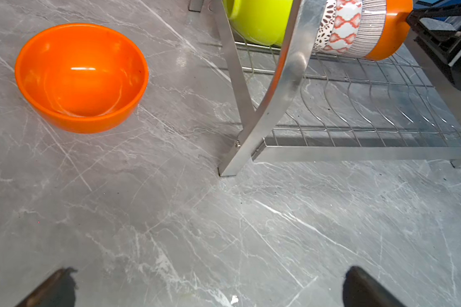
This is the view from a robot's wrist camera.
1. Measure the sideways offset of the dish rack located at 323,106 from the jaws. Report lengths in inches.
Right by 6.5 in.
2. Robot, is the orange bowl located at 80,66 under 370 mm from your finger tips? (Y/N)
Y.
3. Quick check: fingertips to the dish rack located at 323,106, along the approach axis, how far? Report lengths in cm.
About 31.5 cm.
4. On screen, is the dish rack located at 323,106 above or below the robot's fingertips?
Above.
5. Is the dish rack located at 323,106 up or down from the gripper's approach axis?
Down.
